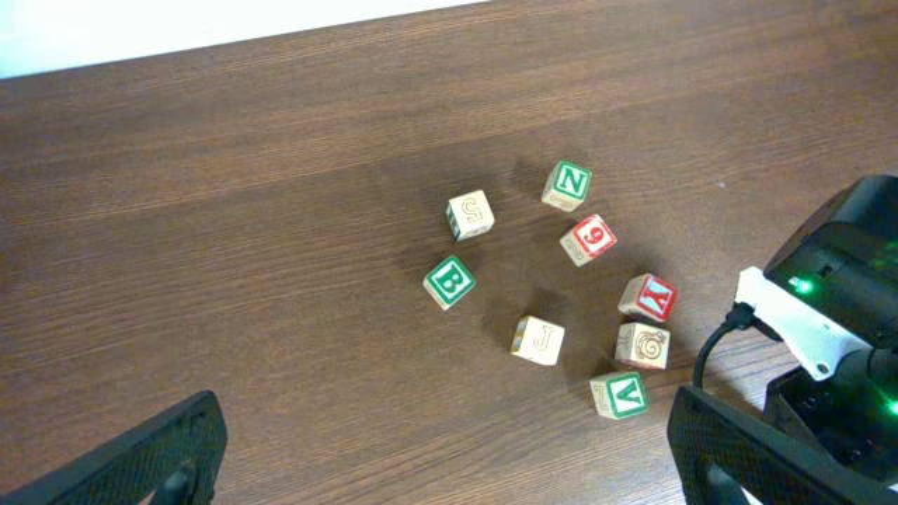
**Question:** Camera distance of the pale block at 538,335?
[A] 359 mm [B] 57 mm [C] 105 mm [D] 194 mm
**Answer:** [A] 359 mm

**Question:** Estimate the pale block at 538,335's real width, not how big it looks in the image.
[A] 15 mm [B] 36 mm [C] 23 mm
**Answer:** [B] 36 mm

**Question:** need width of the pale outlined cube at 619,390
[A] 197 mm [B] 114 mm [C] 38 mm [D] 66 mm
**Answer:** [C] 38 mm

